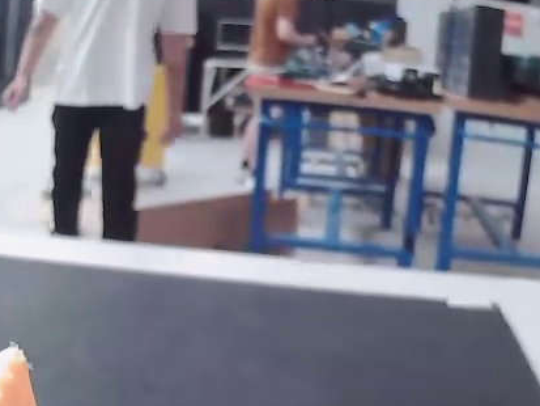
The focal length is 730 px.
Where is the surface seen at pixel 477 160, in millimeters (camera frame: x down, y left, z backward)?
(-394, -1824, -6139)

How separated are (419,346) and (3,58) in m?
7.78

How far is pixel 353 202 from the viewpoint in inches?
196.47

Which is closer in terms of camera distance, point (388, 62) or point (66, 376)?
point (66, 376)

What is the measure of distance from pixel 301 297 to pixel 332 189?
333.0 centimetres

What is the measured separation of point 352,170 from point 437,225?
3.282 feet

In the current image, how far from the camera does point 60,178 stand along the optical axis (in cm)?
283.4

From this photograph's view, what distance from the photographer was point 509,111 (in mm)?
2861

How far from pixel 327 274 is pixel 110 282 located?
12.87 inches

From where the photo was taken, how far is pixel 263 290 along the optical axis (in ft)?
3.22

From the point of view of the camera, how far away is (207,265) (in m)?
1.08

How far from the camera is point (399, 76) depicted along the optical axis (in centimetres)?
311.9

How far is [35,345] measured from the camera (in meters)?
0.74

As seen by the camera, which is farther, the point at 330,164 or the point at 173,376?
the point at 330,164

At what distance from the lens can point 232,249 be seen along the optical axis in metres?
3.38

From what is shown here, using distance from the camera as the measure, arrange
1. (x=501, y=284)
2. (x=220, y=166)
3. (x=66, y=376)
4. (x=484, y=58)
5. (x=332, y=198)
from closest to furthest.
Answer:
(x=66, y=376) < (x=501, y=284) < (x=484, y=58) < (x=332, y=198) < (x=220, y=166)

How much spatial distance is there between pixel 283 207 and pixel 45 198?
1865 millimetres

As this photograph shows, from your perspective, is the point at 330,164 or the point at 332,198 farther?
the point at 330,164

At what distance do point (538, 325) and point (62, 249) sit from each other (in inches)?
28.44

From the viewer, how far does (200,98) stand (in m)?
7.84

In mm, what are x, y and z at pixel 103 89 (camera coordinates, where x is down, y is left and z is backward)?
(-450, 649, -2722)

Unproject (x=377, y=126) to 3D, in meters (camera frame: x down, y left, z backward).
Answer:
(-0.369, -0.509, -3.408)

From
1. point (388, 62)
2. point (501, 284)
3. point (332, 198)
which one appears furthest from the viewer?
point (332, 198)
